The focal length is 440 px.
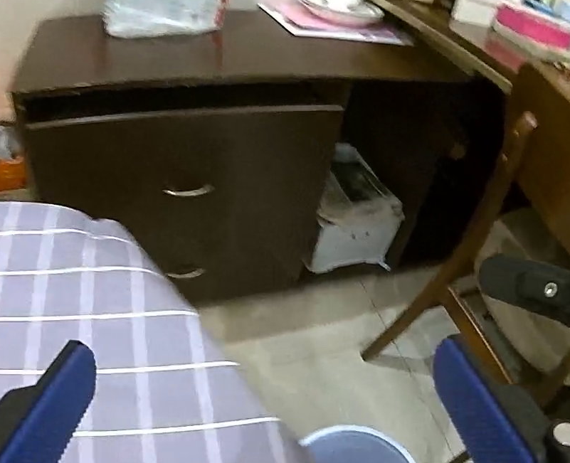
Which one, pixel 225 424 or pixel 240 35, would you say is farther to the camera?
pixel 240 35

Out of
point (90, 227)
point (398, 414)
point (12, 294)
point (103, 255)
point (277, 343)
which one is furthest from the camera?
point (277, 343)

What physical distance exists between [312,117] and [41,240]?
56.3 cm

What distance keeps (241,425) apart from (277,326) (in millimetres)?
896

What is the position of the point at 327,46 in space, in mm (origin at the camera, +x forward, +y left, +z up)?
(847, -91, 381)

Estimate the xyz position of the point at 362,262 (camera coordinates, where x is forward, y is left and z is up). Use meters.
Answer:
(1.210, -0.217, -0.085)

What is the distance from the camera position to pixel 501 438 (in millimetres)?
73

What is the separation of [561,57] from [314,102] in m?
0.590

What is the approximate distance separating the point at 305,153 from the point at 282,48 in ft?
0.691

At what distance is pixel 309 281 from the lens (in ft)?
3.959

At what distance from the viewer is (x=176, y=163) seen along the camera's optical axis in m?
0.735

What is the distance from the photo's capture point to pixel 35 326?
0.762ft

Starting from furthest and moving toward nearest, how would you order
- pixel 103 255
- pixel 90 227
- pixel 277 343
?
pixel 277 343
pixel 90 227
pixel 103 255

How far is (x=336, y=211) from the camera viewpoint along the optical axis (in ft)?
3.513

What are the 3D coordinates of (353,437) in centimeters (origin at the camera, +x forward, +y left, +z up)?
(67.1, -11.7, -34.4)

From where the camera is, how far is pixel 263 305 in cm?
113.8

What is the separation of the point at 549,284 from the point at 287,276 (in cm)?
96.9

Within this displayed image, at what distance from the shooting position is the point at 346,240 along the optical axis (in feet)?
3.653

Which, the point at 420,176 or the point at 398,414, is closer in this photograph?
the point at 398,414

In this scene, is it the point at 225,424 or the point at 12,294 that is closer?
the point at 225,424

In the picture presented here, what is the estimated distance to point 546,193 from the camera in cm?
56.5

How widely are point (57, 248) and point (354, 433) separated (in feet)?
1.883

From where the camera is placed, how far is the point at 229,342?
1.041 m
